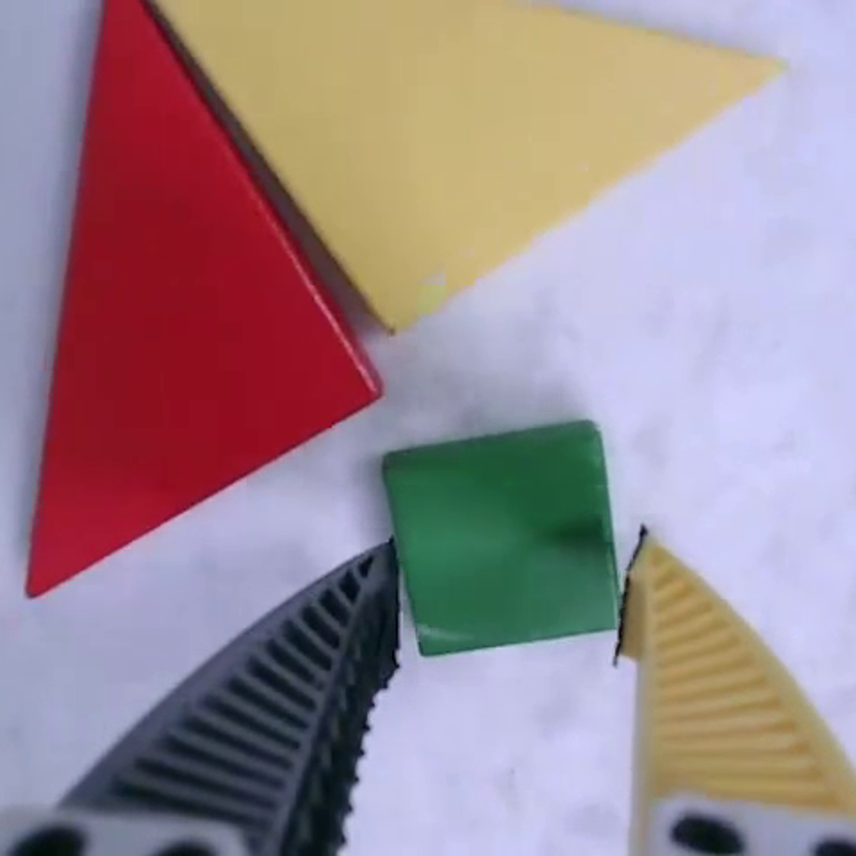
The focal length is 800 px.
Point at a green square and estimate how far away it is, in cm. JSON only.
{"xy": [500, 509], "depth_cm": 12.8}
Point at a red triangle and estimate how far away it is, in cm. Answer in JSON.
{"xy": [181, 341], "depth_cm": 12.2}
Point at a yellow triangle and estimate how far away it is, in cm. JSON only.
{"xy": [446, 125], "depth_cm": 11.5}
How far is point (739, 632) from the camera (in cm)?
10.4
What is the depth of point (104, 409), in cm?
12.5
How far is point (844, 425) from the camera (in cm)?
13.8
